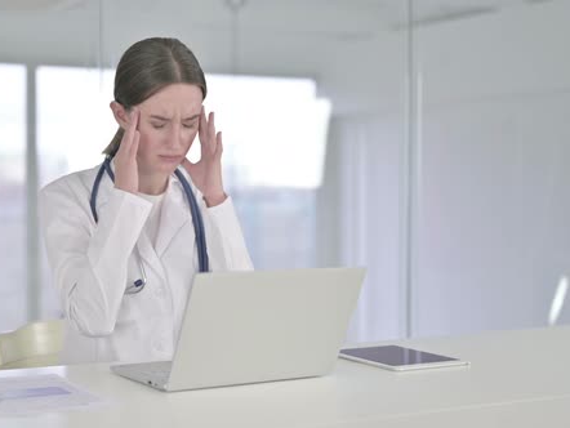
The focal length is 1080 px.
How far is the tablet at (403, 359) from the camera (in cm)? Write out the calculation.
Endpoints: (339, 354), (467, 363)
Actual span ≈ 29.0 cm
Apparent span = sqrt((467 - 339)^2 + (363 - 354)^2) = 128 px
Depth = focal length * actual span / apparent span = 1080 * 29.0 / 128 = 244.7 cm
